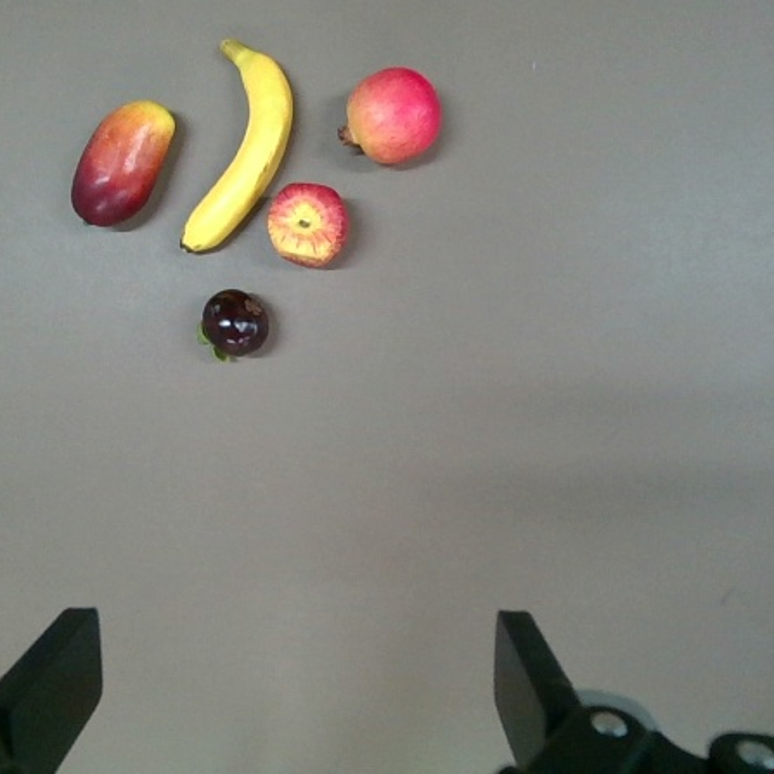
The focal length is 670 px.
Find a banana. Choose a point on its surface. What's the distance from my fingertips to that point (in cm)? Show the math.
Where the fingertips would meet: at (297, 645), depth ≈ 16.4 cm
Banana: at (232, 198), depth ≈ 58.9 cm
Forward = object depth - fingertip depth = 58.9 - 16.4 = 42.5 cm
Right of the fingertips ≈ -8.4 cm
Down from the fingertips ≈ -23.2 cm
Total distance = sqrt(forward^2 + right^2 + down^2) = sqrt(42.5^2 + (-8.4)^2 + (-23.2)^2) = 49.1 cm
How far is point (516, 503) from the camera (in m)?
0.644
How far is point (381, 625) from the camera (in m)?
0.671
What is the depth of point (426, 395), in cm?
63.7
